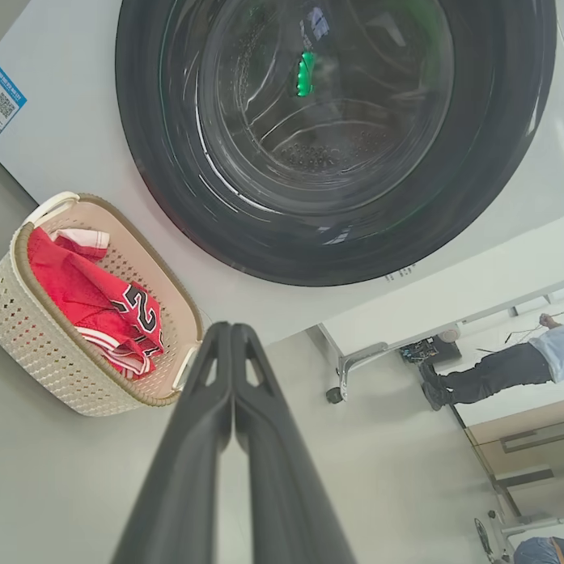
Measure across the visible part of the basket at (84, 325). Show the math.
Physical span ~ 25.2 cm
Endpoints: (33, 377), (156, 254)
Span in the image = sqrt((156 - 33)**2 + (377 - 254)**2) = 174 px
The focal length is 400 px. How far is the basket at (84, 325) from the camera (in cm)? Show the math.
Depth = focal length * physical span / span in the image = 400 * 25.2 / 174 = 57.9 cm
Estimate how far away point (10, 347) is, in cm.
50.2
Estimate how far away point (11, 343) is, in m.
0.496
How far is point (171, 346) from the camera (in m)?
0.626
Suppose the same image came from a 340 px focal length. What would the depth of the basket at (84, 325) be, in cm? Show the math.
Depth = focal length * physical span / span in the image = 340 * 25.2 / 174 = 49.2 cm
